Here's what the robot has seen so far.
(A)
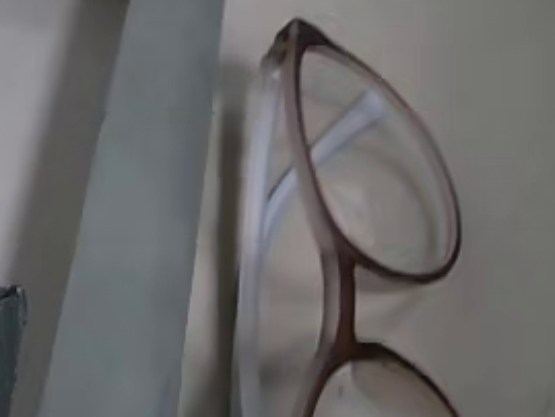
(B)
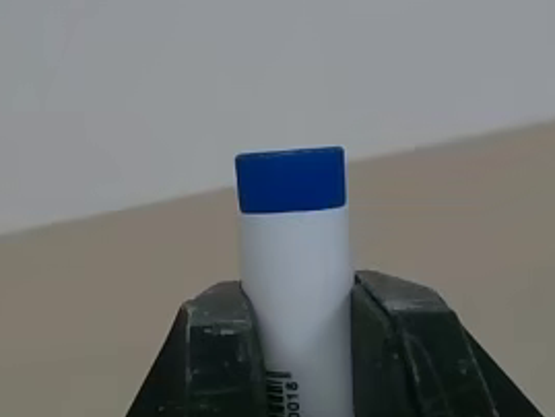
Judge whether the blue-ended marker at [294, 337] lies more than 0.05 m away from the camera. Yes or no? yes
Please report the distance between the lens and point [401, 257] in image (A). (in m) 0.154 m
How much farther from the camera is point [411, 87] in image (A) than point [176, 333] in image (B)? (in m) 0.096 m
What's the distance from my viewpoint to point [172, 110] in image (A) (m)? 0.141 m
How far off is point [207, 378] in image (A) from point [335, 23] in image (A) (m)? 0.086 m
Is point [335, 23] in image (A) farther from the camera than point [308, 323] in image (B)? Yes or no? yes
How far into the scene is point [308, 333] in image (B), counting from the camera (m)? 0.091 m
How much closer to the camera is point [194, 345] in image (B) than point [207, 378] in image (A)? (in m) 0.058 m
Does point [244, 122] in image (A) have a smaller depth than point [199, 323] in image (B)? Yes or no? no
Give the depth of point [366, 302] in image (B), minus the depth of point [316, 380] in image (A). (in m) -0.051 m
